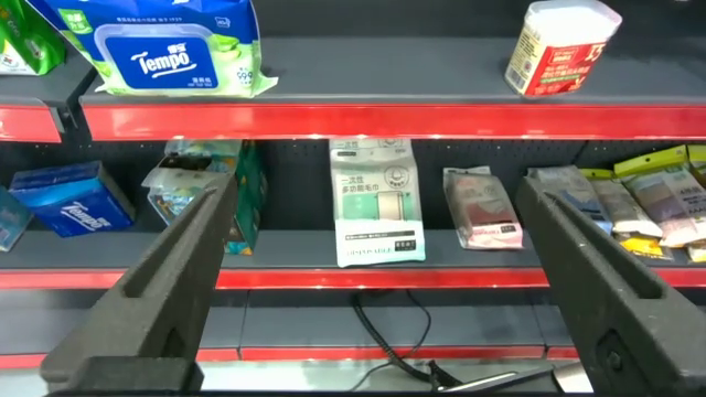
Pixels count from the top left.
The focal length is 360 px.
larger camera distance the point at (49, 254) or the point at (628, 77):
The point at (49, 254).
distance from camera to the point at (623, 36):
483 millimetres.
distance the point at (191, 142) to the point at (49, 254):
441 millimetres.
